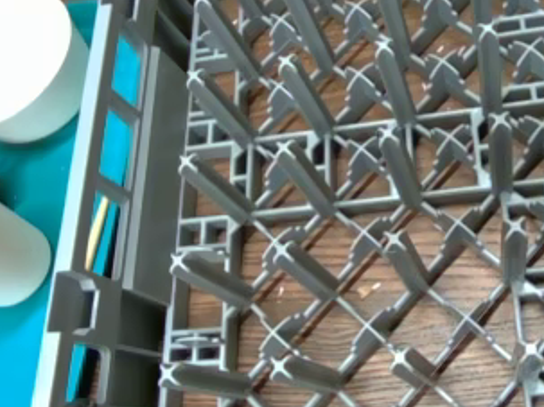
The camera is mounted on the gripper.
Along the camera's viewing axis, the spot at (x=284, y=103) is 39.2 cm out.
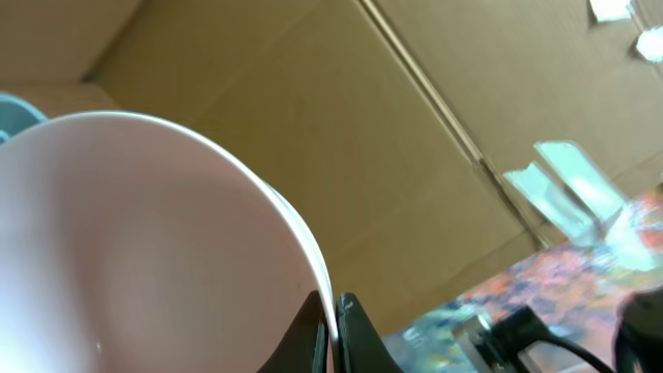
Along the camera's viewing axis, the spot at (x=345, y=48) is 55.3 cm out.
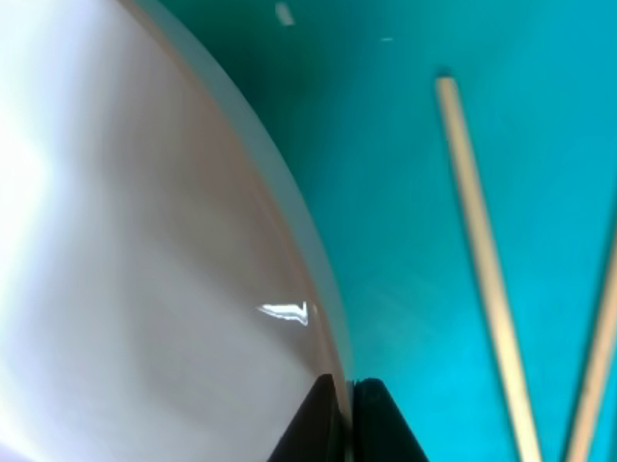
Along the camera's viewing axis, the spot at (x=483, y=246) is 15.8 cm out.
